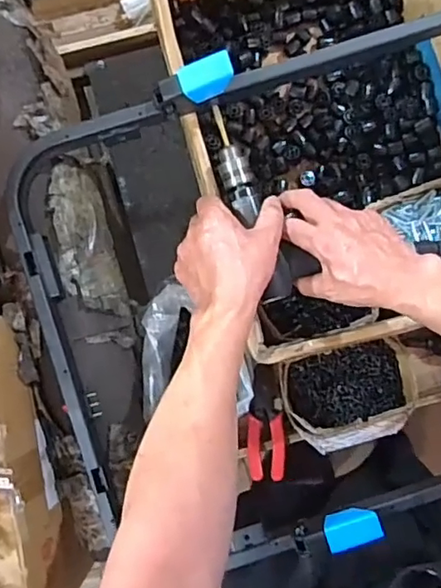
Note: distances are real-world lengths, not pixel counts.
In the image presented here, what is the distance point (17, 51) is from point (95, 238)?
8.86 inches

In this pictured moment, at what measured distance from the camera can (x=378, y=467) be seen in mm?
1090

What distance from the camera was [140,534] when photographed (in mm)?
419

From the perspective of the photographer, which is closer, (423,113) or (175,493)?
(175,493)

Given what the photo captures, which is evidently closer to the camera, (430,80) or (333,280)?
(333,280)

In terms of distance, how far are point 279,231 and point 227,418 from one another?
0.20 metres

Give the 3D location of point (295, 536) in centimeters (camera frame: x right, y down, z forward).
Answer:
(7.5, 24.4, 55.7)

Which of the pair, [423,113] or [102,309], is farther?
[423,113]

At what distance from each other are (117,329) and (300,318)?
0.782 ft

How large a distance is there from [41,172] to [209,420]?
0.35m

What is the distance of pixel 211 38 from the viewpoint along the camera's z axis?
801 millimetres

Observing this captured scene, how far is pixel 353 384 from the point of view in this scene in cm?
77.7

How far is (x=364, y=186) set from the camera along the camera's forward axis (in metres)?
0.78

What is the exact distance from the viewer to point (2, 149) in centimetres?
63.8

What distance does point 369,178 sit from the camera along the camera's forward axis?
0.78 metres

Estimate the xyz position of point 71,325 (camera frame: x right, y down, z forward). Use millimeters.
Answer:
(-162, 35, 626)

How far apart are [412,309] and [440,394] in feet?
1.11

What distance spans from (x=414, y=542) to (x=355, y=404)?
0.19 meters

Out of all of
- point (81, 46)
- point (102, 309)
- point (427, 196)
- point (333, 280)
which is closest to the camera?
point (333, 280)

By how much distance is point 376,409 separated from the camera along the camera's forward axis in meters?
0.77

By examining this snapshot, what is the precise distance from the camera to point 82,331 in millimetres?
628

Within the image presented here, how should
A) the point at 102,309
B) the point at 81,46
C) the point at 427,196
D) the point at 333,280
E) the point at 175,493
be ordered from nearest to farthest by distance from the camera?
the point at 175,493 < the point at 333,280 < the point at 102,309 < the point at 427,196 < the point at 81,46

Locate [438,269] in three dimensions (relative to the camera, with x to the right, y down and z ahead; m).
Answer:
(0.209, -0.023, 0.534)
